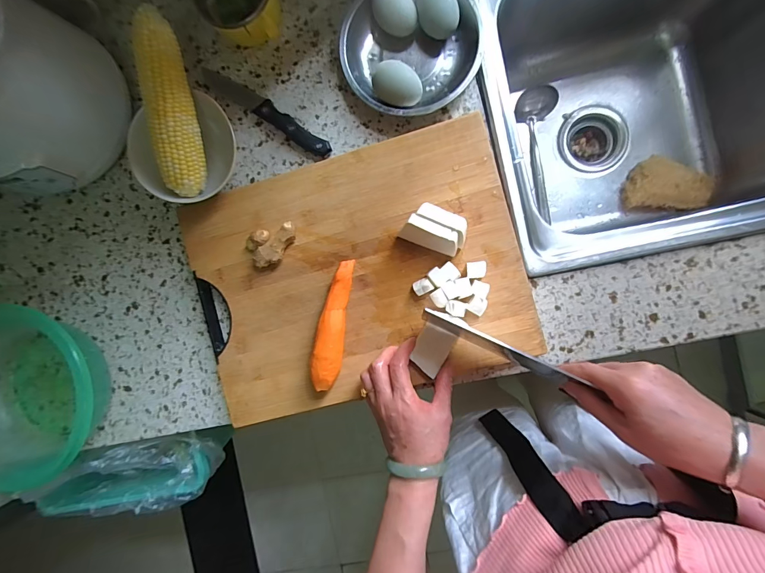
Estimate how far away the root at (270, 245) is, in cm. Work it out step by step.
Opposite edges: (247, 249), (295, 234)
Real size across the line of sight: about 6.2 cm
Size in pixels = sqrt((295 - 247)^2 + (249 - 234)^2) = 50 px
Focal length: about 370 px
Depth = focal length * real size / size in pixels = 370 * 6.2 / 50 = 45.9 cm
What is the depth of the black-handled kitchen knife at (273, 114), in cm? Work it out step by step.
Opposite edges: (201, 69), (330, 153)
Real size across the line of sight: about 20.0 cm
Size in pixels = sqrt((330 - 201)^2 + (153 - 69)^2) = 154 px
Depth = focal length * real size / size in pixels = 370 * 20.0 / 154 = 48.1 cm
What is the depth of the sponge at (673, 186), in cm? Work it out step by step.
Opposite edges: (622, 184), (715, 184)
Real size across the line of sight: about 15.0 cm
Size in pixels = 715 - 622 = 93 px
Depth = focal length * real size / size in pixels = 370 * 15.0 / 93 = 59.7 cm
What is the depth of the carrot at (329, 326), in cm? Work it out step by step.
Opposite edges: (343, 261), (321, 392)
Real size across the line of sight: about 15.7 cm
Size in pixels = sqrt((343 - 321)^2 + (392 - 261)^2) = 133 px
Depth = focal length * real size / size in pixels = 370 * 15.7 / 133 = 43.7 cm
